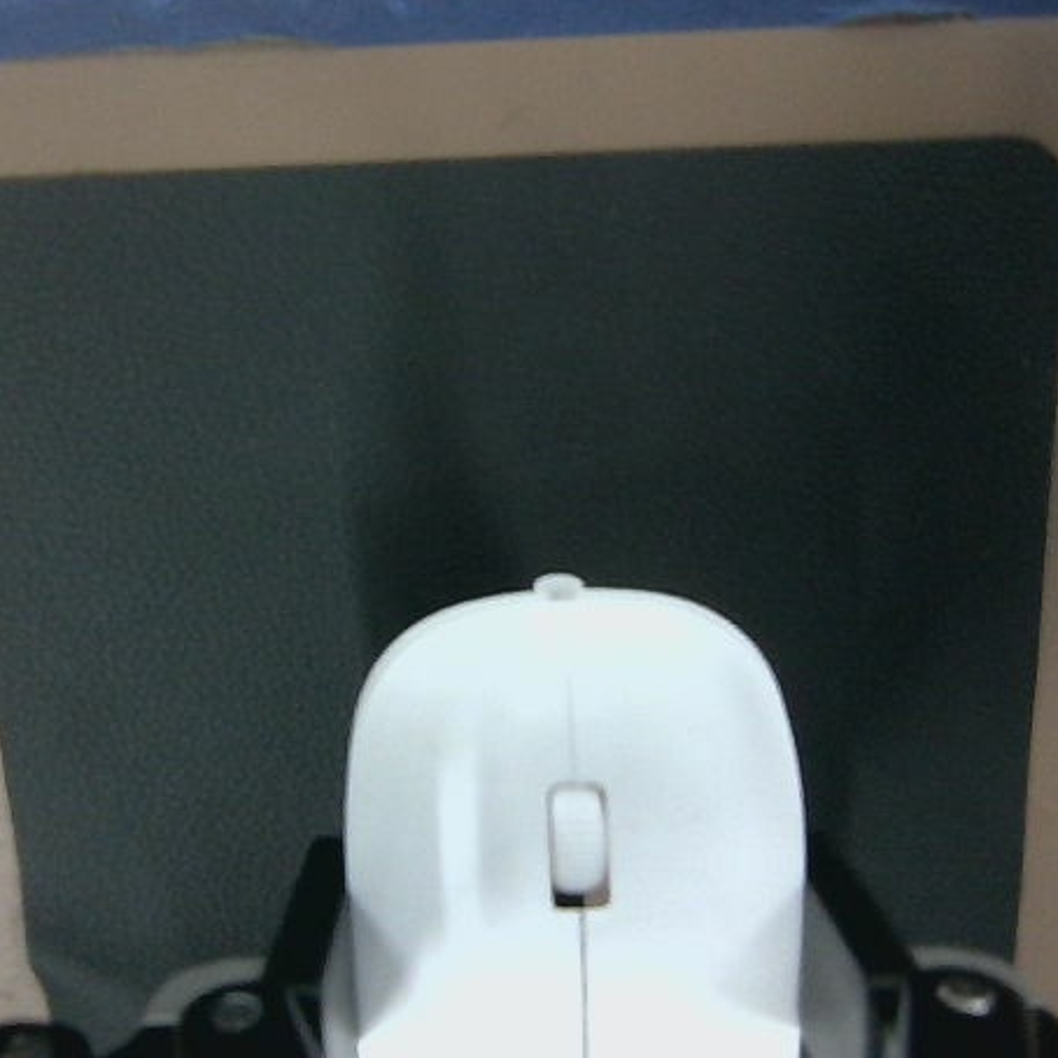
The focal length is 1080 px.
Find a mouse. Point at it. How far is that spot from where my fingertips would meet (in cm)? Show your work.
Where the fingertips would meet: pixel (566, 889), depth ~ 16.0 cm
Mouse: pixel (572, 800), depth ~ 12.9 cm
Ahead = object depth - fingertip depth = 12.9 - 16.0 = -3.1 cm
Right of the fingertips ~ -0.2 cm
Down from the fingertips ~ -2.2 cm
Distance = sqrt(ahead**2 + right**2 + down**2) = sqrt((-3.1)**2 + (-0.2)**2 + (-2.2)**2) = 3.8 cm
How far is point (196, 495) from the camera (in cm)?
15.9
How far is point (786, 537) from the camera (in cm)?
16.9
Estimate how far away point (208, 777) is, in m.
0.17
